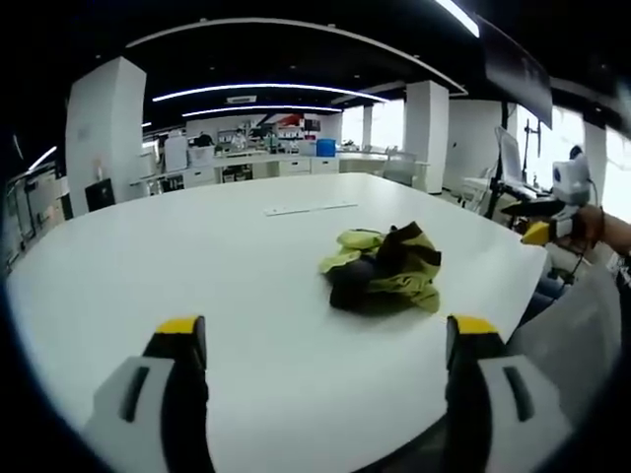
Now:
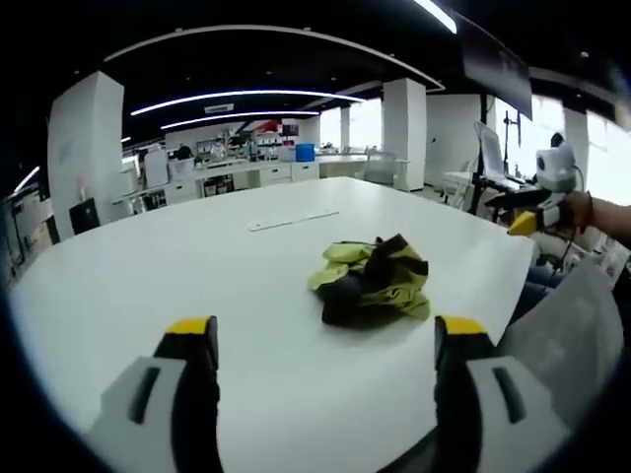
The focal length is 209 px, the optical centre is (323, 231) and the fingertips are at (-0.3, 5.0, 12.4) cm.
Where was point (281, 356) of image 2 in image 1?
[285, 336]
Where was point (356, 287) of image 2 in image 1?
[367, 272]
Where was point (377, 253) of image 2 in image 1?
[390, 239]
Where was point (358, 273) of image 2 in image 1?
[370, 258]
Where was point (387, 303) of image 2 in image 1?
[397, 290]
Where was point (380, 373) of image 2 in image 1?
[385, 361]
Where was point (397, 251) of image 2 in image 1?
[411, 239]
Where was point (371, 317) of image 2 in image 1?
[380, 304]
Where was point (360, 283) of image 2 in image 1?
[372, 268]
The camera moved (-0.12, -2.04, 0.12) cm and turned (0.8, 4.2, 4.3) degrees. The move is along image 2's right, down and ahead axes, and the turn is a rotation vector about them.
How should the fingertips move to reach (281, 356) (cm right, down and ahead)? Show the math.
Match in image 1: (285, 336)
Lens distortion: too large to triangulate
Depth by eye ~ 21.3 cm
Right of the camera ~ -5.0 cm
Down from the camera ~ 14.9 cm
From the fingertips = (right, down, depth) - fingertips = (-5.0, 14.9, 21.3) - (-0.3, 5.0, 12.4) = (-4.7, 9.9, 8.9) cm
Is that point where the fingertips would close? no
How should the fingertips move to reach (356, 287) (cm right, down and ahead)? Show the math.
Match in image 1: (367, 272)
Lens distortion: too large to triangulate
Depth by eye ~ 24.9 cm
Right of the camera ~ 4.1 cm
Down from the camera ~ 6.9 cm
From the fingertips = (right, down, depth) - fingertips = (4.1, 6.9, 24.9) - (-0.3, 5.0, 12.4) = (4.4, 1.9, 12.5) cm
Is that point where the fingertips would close? no
